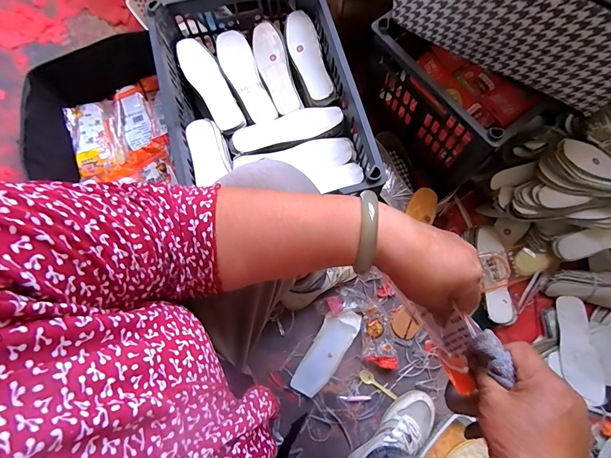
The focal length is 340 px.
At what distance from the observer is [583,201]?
670 millimetres

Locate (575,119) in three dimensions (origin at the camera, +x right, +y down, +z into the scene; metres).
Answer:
(0.546, -0.221, 0.677)

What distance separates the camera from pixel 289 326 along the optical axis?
2.608 ft

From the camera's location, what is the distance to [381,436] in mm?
670

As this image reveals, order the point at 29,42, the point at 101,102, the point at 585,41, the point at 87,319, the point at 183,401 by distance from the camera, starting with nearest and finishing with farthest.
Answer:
the point at 87,319, the point at 183,401, the point at 585,41, the point at 101,102, the point at 29,42

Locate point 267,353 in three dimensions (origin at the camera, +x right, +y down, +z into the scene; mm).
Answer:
(-87, 288, 785)

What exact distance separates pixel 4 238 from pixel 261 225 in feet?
0.53

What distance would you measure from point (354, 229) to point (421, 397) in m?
0.59

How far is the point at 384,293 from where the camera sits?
798 mm

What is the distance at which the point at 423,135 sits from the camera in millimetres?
791

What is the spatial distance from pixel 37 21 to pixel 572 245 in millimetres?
1579

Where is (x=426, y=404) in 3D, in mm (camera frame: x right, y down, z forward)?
(258, 373, 703)

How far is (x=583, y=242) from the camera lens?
2.362 ft

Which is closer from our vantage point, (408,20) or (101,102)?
(408,20)

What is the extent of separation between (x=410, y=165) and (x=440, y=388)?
0.54 m

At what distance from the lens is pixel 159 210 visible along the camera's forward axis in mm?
292

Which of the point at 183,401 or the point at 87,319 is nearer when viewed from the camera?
the point at 87,319

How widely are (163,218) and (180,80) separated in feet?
1.96

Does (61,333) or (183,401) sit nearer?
(61,333)

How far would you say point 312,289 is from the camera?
2.249 ft

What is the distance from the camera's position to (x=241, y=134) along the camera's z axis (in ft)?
2.38

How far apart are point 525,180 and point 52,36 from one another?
1.35 m

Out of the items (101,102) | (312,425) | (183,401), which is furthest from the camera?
(101,102)
